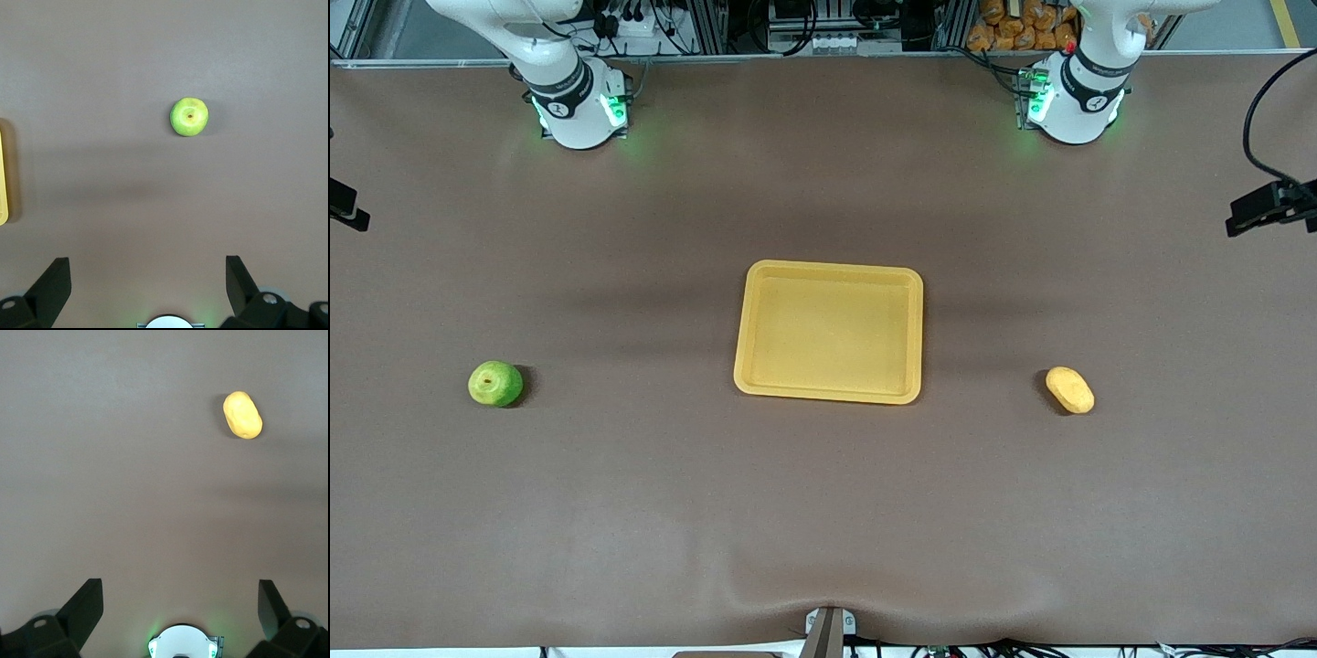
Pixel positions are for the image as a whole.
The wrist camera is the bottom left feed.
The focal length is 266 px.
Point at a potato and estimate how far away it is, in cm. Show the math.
Pixel: (242, 415)
Endpoints: (231, 393), (253, 438)
Span in the image = √((253 - 231)² + (438 - 393)²) = 50 px
Real span ≈ 8.9 cm
Depth = focal length × real span / span in the image = 266 × 8.9 / 50 = 47.3 cm
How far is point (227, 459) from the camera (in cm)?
55.5
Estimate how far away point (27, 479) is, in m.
0.584
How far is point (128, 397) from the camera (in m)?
0.524
